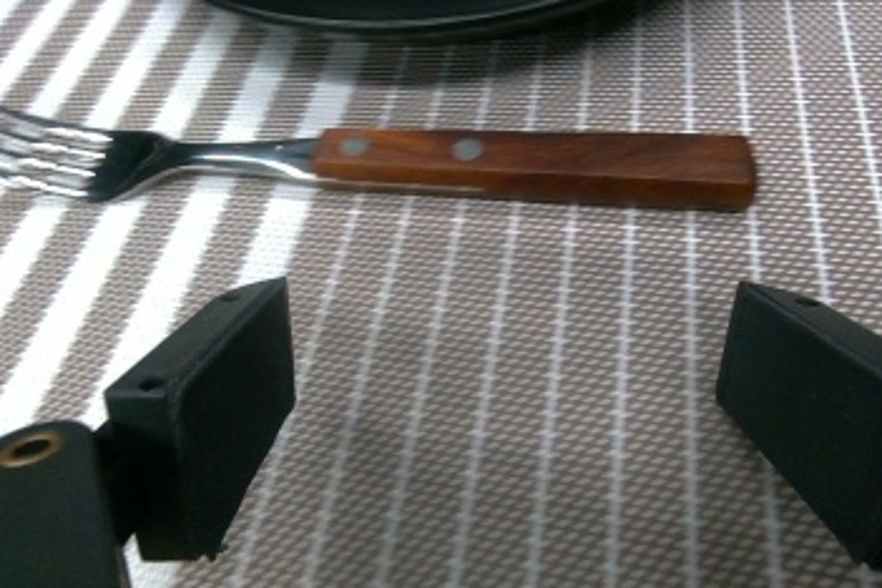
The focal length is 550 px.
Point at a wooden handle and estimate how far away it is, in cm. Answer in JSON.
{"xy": [616, 169], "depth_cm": 11.8}
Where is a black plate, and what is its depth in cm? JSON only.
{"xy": [365, 11], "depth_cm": 13.5}
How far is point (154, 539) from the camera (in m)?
0.067
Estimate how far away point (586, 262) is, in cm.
11.8
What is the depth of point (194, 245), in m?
0.134
